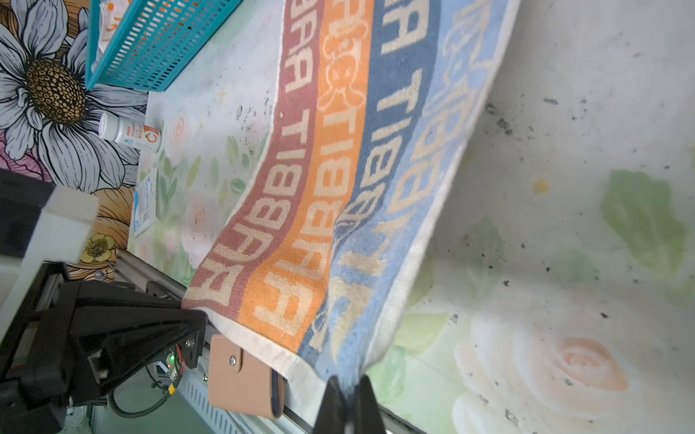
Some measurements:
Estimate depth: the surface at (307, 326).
19.5 cm
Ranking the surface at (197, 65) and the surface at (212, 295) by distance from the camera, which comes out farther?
the surface at (197, 65)
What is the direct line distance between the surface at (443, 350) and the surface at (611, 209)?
12.6 cm
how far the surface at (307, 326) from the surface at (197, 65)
46.0 cm
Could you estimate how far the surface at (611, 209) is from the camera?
15.1 cm
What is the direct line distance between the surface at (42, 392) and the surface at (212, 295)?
10.0 cm
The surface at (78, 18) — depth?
55.7 cm
